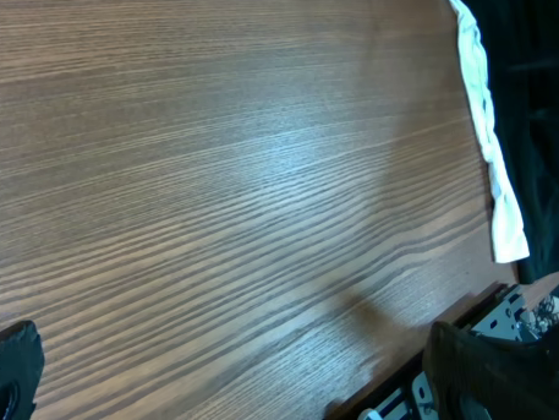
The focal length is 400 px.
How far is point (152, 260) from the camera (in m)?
0.303
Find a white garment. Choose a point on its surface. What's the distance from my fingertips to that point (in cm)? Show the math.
Where the fingertips would meet: at (232, 341), depth ~ 9.5 cm
White garment: at (509, 240), depth ~ 53.3 cm
Forward = object depth - fingertip depth = 53.3 - 9.5 = 43.8 cm
Right of the fingertips ~ 37.1 cm
Down from the fingertips ~ 2.0 cm
Total distance = sqrt(forward**2 + right**2 + down**2) = sqrt(43.8**2 + 37.1**2 + 2.0**2) = 57.4 cm
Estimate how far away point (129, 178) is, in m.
0.304
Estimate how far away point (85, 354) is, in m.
0.272
